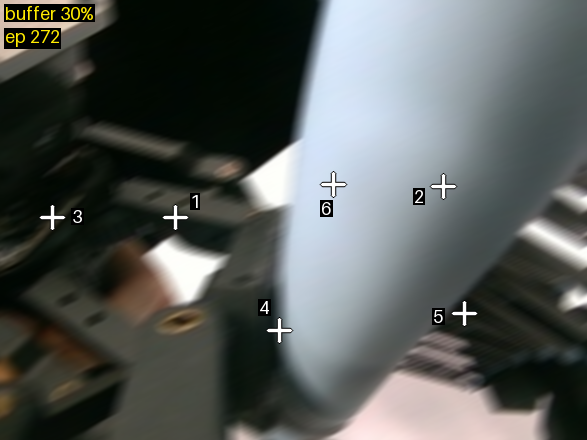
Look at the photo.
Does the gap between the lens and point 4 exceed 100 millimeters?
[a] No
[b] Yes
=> [a] No
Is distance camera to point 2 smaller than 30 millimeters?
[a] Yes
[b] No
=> [b] No
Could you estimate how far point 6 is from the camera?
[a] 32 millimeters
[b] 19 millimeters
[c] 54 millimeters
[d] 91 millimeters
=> [c] 54 millimeters
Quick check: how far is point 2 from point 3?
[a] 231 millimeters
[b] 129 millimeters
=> [b] 129 millimeters
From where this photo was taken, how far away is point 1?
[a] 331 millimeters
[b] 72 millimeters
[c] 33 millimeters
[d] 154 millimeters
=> [d] 154 millimeters
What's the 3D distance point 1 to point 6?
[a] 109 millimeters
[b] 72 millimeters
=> [a] 109 millimeters
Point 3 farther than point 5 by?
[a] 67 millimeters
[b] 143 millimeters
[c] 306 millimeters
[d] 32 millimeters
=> [a] 67 millimeters
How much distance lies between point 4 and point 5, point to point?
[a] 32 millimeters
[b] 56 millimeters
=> [a] 32 millimeters
